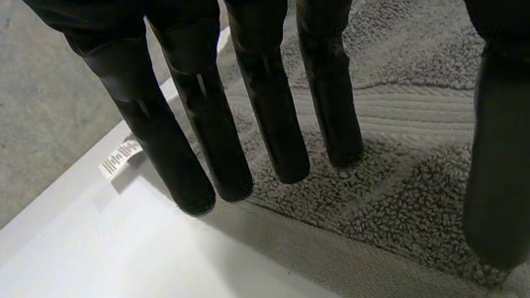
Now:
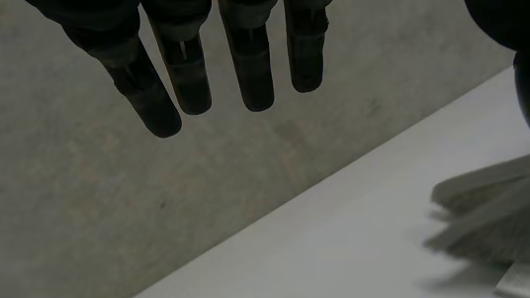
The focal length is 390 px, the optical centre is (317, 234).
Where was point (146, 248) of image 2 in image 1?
[73, 100]
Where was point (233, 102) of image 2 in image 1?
out of view
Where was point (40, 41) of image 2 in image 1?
out of view
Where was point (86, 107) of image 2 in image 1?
out of view
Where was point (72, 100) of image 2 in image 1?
out of view
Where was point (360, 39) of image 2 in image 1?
out of view
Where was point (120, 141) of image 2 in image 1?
out of view
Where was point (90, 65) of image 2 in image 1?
out of view
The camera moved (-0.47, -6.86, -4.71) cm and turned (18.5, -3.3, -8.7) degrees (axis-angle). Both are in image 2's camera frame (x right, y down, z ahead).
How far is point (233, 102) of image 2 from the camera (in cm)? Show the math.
Same point in image 1: out of view, so can't triangulate
Depth by eye ≈ 61.7 cm
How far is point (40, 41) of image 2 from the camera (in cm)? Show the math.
Same point in image 1: out of view, so can't triangulate
Depth by eye ≈ 49.7 cm
